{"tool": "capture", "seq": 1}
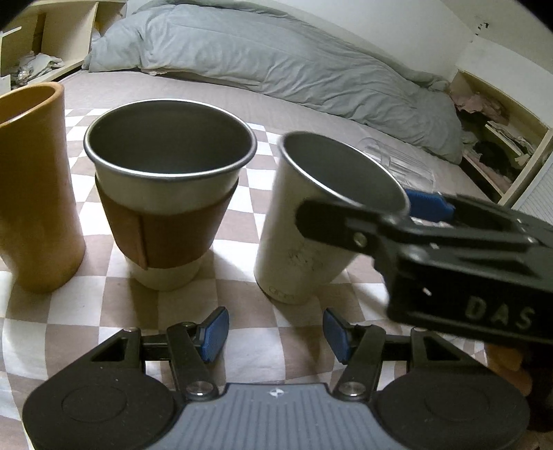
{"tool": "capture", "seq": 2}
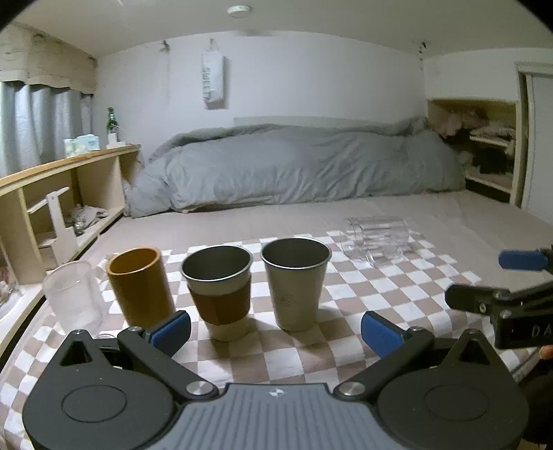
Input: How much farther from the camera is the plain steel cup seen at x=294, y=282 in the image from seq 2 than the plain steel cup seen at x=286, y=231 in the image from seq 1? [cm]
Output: 14.7 centimeters
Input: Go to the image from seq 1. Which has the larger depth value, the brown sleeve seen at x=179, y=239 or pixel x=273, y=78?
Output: pixel x=273, y=78
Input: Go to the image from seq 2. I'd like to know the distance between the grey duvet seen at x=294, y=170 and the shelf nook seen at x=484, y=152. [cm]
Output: 141.0 centimeters
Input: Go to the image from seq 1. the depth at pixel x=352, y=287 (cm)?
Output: 22.4 centimeters
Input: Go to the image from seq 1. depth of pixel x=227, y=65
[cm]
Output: 70.7 centimeters
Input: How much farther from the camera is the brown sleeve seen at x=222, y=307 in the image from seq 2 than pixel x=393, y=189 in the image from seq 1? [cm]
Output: 13.3 centimeters
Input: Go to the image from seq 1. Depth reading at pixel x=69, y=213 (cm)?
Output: 12.2 centimeters
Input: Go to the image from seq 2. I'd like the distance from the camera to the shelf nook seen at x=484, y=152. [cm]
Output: 125.6 centimeters
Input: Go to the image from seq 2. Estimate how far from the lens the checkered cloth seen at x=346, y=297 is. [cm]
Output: 38.7 centimeters
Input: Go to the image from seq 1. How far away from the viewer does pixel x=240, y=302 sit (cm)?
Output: 17.9 centimeters
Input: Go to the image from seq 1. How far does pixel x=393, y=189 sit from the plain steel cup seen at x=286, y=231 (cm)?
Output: 7.3 centimeters
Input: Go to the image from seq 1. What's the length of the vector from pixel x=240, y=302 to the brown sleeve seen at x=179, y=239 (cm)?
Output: 7.7 centimeters
